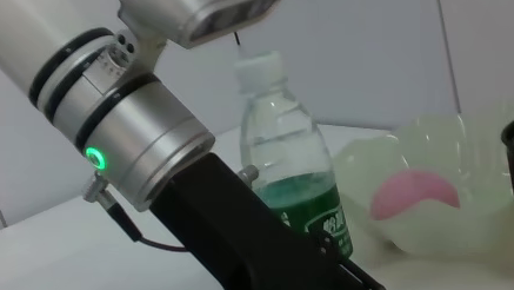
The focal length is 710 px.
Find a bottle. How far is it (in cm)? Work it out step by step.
Position in the image: (282, 142)
Edge pixels: (259, 172), (326, 146)
Size in pixels = √((326 − 259)² + (172 − 146)²) = 72 px
Physical size ≈ 4.9 cm
Distance from the camera = focal length × physical size / size in pixels = 710 × 4.9 / 72 = 48.3 cm
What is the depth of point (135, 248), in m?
0.709
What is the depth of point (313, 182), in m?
0.463
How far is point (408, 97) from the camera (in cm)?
78.8
